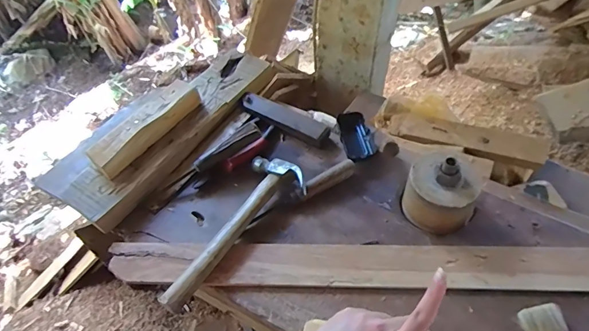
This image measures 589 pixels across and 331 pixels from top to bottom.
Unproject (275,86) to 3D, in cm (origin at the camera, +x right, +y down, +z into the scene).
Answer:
(-4.5, -18.6, 91.5)

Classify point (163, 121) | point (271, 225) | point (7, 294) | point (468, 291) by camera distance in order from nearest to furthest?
point (468, 291) < point (271, 225) < point (163, 121) < point (7, 294)

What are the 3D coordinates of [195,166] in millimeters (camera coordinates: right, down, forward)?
(-169, 1, 663)

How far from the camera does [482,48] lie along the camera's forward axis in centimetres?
224.2

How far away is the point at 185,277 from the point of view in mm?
540

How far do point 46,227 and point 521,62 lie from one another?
115.59 inches

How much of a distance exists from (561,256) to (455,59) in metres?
2.145

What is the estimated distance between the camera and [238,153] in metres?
0.692

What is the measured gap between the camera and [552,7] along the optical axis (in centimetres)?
190.9

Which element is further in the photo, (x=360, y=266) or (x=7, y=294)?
(x=7, y=294)

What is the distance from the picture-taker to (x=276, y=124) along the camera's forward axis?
73.1cm

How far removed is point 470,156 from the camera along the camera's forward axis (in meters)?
0.730

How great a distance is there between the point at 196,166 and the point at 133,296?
97.0 centimetres

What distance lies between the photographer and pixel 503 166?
723 mm

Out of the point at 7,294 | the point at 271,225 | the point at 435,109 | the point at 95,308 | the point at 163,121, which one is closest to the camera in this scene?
the point at 271,225

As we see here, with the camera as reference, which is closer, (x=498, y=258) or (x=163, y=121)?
(x=498, y=258)

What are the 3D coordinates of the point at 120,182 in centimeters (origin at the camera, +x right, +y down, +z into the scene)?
(-29.1, 2.8, 65.2)

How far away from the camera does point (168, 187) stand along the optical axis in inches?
26.19

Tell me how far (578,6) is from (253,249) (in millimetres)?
2134

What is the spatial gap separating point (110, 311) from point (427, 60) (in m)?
2.095

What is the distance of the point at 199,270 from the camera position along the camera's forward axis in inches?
21.41

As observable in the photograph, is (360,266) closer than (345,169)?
Yes

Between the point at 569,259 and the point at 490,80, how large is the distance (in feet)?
5.421
